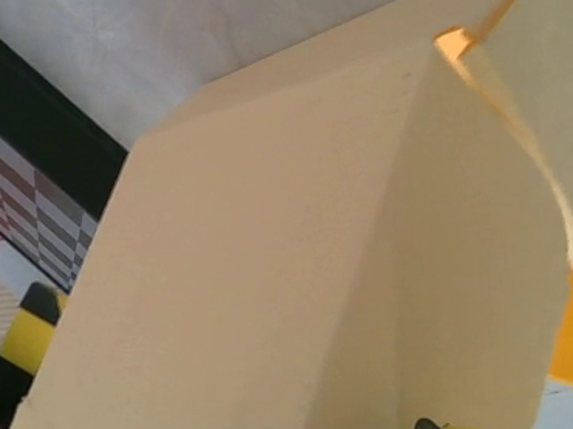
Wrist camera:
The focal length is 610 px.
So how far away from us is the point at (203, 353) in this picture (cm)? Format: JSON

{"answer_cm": 12.5}

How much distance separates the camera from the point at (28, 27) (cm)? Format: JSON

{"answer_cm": 30.5}

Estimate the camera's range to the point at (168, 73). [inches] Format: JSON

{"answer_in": 10.1}

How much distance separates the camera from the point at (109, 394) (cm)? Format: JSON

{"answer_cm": 14.8}

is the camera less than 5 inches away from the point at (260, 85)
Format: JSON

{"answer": false}

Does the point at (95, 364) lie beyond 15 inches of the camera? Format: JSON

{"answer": false}

